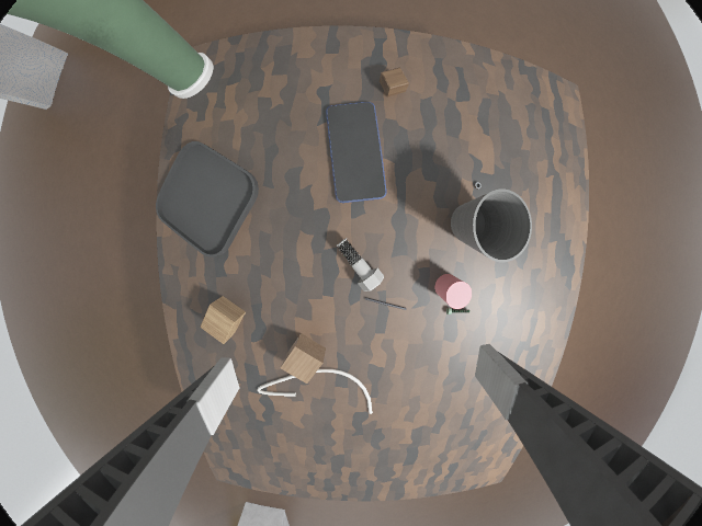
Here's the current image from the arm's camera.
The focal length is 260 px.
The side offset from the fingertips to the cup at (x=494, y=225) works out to 0.209 metres to the right.
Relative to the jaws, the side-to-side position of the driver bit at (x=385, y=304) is 0.052 metres to the right.
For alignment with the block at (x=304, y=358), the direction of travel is left.
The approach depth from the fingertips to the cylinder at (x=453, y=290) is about 0.230 metres.
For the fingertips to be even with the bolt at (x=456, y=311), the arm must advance 0.272 metres.
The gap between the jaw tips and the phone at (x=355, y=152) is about 0.318 metres.
